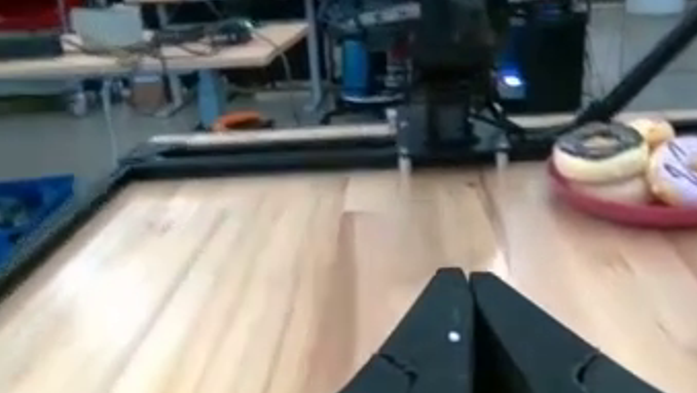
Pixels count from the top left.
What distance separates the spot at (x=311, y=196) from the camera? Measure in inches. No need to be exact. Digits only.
27
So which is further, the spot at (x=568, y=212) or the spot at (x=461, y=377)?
spot at (x=568, y=212)
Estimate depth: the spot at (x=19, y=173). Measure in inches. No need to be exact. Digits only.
124
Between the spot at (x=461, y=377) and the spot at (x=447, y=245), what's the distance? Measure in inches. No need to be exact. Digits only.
19
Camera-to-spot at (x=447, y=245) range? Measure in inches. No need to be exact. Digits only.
21
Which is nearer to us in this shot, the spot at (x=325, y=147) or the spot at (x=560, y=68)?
spot at (x=325, y=147)
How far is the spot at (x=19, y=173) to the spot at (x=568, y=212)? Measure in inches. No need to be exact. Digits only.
121
